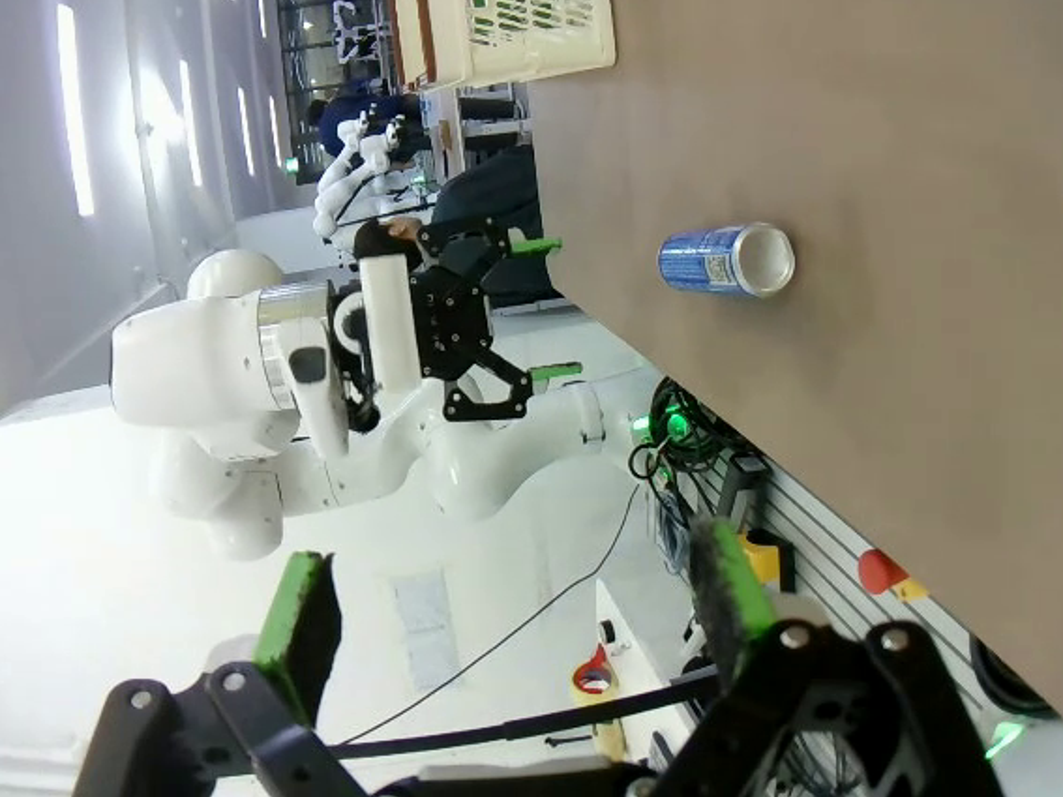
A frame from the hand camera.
need width of the can at (743,259)
4.7 cm or so.
i need the depth for the can at (743,259)
Close to 46.4 cm.
